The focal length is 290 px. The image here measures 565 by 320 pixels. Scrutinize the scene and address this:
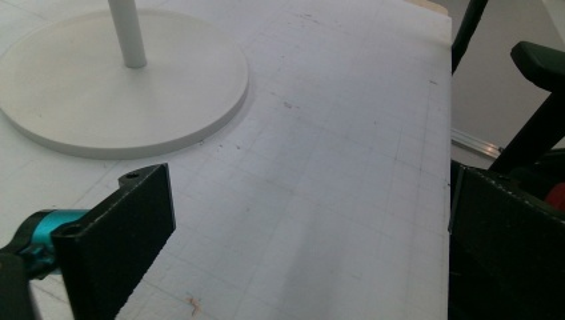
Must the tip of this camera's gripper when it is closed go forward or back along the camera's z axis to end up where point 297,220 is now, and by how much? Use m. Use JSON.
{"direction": "forward", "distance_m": 0.093}

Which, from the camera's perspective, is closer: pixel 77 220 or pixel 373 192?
pixel 77 220

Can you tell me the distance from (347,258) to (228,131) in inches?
5.47

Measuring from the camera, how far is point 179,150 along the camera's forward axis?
8.96 inches

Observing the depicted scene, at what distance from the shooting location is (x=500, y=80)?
44.42 inches

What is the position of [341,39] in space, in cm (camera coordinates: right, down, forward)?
(7.9, -16.2, 38.7)

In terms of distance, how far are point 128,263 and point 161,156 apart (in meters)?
0.162

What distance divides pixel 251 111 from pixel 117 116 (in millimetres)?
110

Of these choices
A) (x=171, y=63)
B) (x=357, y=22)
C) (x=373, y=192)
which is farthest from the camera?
(x=357, y=22)

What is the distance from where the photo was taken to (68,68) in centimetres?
24.9

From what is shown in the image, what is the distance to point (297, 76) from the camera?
1.038 feet

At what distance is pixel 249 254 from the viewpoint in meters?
0.186

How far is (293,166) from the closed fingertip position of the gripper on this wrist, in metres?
0.124

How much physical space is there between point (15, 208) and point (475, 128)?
4.841ft

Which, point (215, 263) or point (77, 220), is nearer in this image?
point (77, 220)

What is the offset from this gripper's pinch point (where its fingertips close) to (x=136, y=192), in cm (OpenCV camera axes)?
(-4.9, 0.1, -3.6)

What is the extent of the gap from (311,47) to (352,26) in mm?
102

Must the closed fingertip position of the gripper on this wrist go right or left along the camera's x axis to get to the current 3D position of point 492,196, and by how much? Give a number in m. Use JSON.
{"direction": "right", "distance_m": 0.043}

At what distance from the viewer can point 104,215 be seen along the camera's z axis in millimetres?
65

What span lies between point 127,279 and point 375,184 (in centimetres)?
20.4

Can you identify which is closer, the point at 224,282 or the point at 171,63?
the point at 224,282

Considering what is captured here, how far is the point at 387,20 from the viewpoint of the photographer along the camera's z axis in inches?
17.74

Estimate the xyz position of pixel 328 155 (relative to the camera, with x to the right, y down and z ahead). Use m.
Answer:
(0.040, -0.004, 0.251)

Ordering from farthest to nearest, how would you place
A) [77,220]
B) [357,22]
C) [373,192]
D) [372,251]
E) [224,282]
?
1. [357,22]
2. [373,192]
3. [372,251]
4. [224,282]
5. [77,220]

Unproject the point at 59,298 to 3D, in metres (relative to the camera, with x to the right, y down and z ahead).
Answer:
(-0.119, 0.073, 0.153)

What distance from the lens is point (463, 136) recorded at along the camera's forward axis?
1271 millimetres

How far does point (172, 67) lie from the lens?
0.273 metres
